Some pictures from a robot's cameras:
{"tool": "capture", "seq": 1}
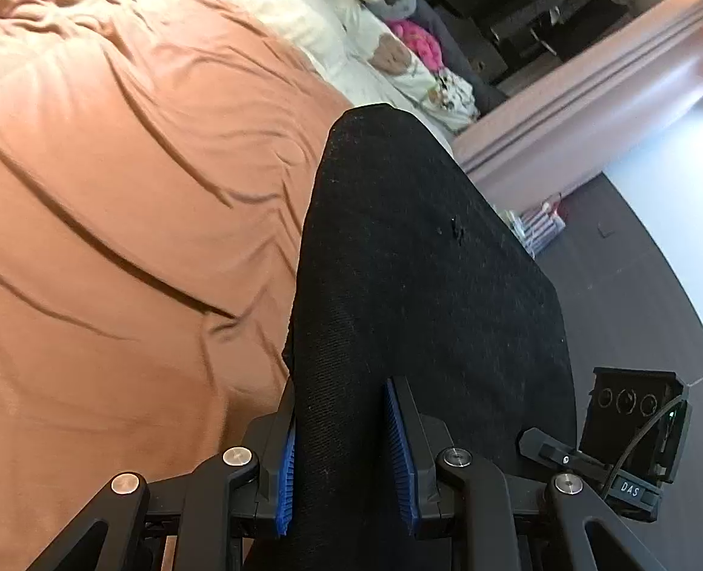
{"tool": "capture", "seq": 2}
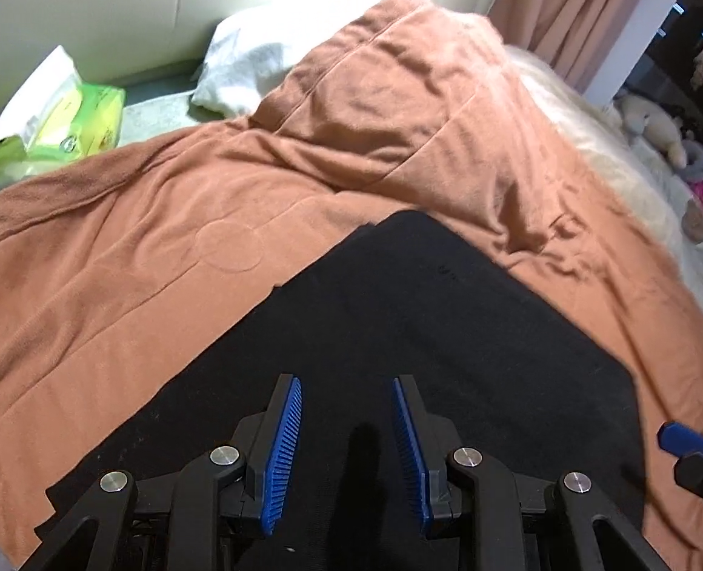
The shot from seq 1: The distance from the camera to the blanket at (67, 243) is 23.0 centimeters.
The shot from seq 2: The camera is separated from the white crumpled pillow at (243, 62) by 35.1 centimeters.
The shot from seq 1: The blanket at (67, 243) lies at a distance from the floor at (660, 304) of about 218.2 centimeters.
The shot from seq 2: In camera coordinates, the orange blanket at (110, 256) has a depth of 21.8 centimeters.
